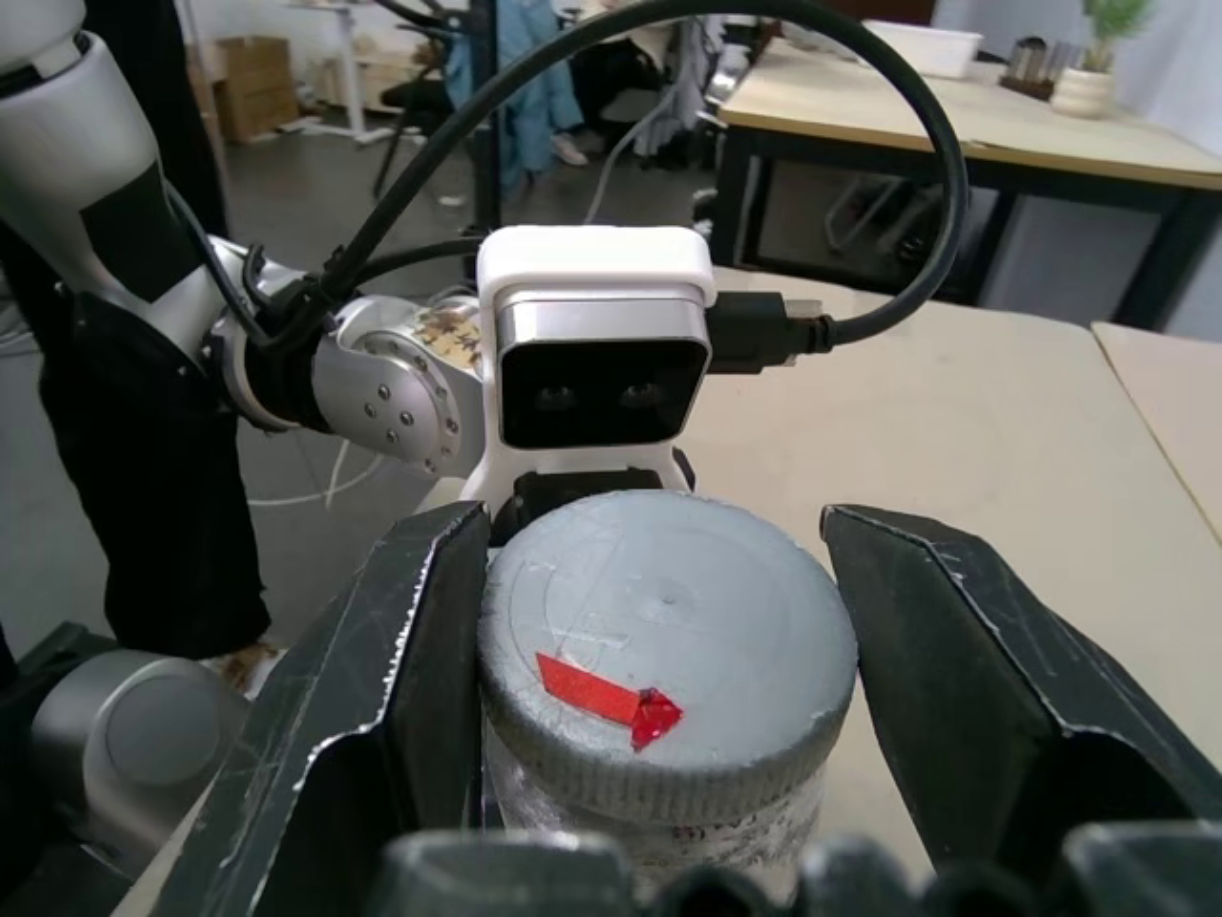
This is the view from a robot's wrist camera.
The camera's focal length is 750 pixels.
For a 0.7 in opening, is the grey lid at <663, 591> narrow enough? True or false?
False
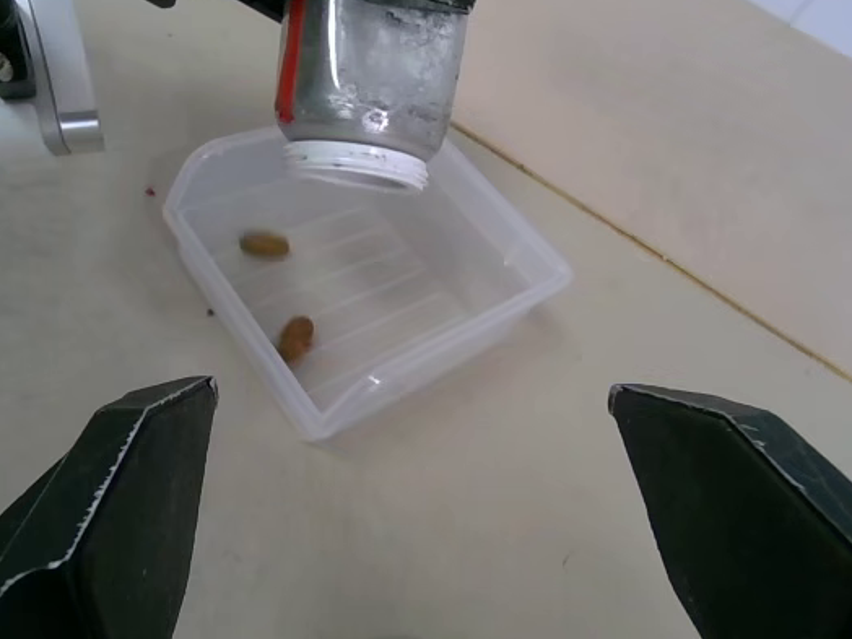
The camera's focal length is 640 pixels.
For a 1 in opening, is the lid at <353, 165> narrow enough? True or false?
True
